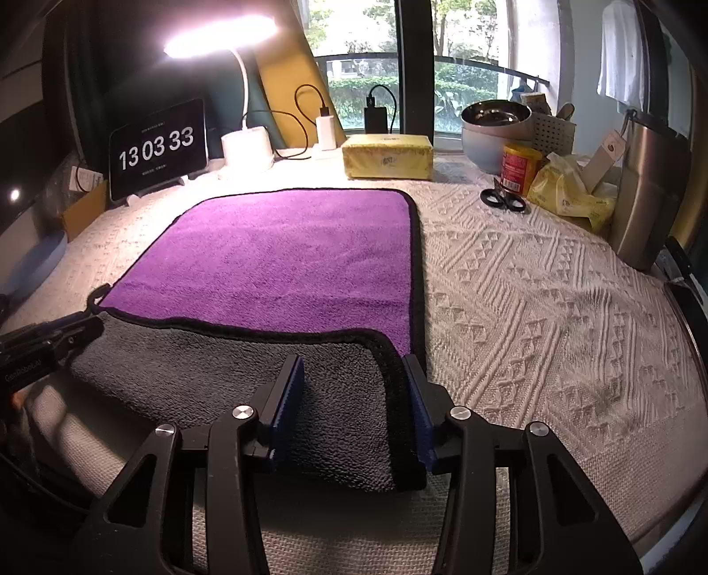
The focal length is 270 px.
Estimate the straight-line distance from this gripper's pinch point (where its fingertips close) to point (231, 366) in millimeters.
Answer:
65

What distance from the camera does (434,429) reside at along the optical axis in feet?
0.23

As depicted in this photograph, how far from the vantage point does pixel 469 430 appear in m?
0.07

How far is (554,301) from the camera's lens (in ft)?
0.52

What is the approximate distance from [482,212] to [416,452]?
257mm

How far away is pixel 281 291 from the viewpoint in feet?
0.60

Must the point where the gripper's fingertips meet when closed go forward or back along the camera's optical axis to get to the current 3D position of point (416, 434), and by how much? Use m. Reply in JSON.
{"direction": "back", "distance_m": 0.045}

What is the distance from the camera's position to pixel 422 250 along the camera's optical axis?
21.6 centimetres

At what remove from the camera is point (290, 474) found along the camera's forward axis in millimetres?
87

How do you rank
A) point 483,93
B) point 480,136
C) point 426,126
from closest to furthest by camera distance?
point 480,136, point 426,126, point 483,93

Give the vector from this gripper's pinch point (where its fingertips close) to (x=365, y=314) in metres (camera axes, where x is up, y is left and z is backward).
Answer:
(0.021, -0.008, -0.034)

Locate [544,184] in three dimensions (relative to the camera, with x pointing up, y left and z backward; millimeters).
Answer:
(129, -239, -254)

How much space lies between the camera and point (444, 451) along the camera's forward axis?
0.208 feet

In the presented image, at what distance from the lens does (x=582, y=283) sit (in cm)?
16.6

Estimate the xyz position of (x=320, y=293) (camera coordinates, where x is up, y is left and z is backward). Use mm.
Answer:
(-3, 20, -179)

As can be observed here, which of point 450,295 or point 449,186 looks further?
point 449,186

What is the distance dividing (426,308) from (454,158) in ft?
1.25

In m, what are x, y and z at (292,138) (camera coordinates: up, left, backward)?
(0.302, 0.117, -0.478)

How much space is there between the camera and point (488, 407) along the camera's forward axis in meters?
0.11

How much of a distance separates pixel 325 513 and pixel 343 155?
1.200 ft

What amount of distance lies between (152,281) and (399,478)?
0.25 metres

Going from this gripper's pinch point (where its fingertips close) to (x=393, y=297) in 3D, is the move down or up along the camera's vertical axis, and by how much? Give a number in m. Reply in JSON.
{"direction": "up", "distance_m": 0.031}

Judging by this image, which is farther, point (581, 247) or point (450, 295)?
point (581, 247)

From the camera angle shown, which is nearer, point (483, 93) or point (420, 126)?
point (420, 126)

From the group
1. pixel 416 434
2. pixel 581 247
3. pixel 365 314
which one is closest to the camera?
pixel 416 434

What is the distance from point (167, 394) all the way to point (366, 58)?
220.4 cm

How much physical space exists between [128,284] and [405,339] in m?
0.26
